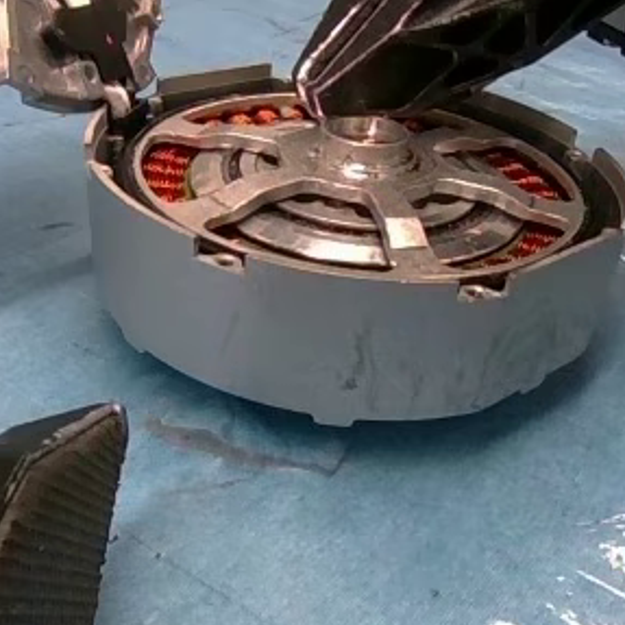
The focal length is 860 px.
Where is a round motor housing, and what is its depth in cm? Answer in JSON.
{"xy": [340, 273], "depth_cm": 11.2}
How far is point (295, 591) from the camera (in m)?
0.111
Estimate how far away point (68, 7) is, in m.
0.147
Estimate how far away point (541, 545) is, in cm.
12.4
